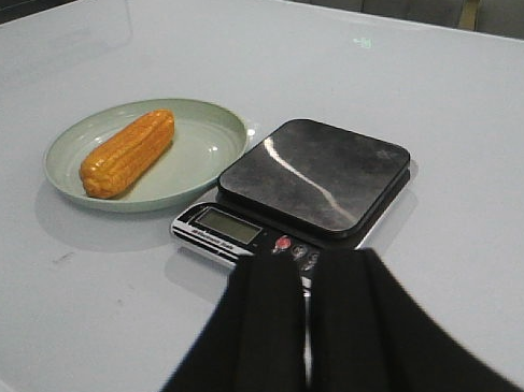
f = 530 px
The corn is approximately 43 mm in width.
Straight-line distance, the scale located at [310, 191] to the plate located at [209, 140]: 176 mm.
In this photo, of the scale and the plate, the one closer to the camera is the scale.
